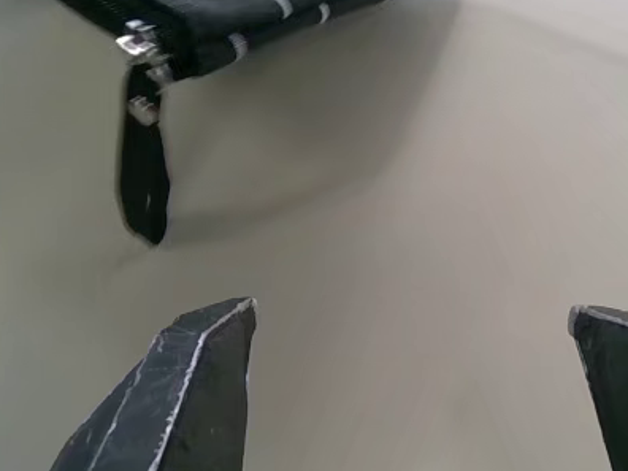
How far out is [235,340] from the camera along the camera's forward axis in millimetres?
86

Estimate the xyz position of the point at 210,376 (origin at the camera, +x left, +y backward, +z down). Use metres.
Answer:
(0.012, -0.074, 0.017)

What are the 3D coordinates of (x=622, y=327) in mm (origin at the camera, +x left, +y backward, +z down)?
(-42, -82, 13)

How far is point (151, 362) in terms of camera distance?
2.87 inches

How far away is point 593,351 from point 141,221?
12.6cm

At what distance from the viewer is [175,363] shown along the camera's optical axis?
0.235 ft

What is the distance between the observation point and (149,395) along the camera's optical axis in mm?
68

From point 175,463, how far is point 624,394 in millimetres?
58

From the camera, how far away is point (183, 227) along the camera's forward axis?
0.595 ft

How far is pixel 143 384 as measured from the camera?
6.9 centimetres

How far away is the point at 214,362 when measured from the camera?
76 mm

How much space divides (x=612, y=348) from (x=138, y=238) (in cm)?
13.6

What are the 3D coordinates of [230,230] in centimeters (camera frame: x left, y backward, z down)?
(2.3, -17.7, -0.1)

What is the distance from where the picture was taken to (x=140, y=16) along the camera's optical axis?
0.145 m

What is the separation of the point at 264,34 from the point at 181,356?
10.0cm

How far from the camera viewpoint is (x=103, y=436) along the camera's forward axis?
2.49 inches
